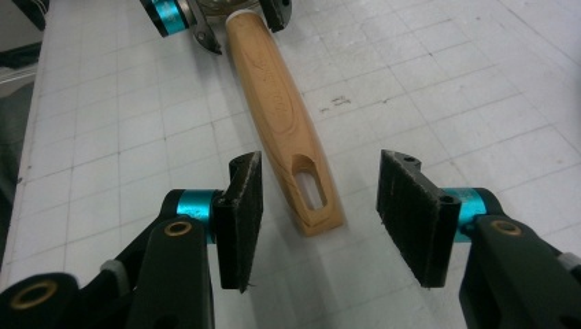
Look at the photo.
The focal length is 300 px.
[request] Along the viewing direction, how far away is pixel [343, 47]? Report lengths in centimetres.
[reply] around 16.5 centimetres
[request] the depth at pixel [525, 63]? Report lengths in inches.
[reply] around 5.7 inches
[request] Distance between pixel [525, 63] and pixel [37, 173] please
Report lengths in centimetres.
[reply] around 24.7 centimetres
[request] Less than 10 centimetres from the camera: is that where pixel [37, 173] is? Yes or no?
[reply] no
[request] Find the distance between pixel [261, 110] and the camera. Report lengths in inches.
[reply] around 5.1 inches
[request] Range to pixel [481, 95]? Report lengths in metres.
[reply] around 0.139 metres
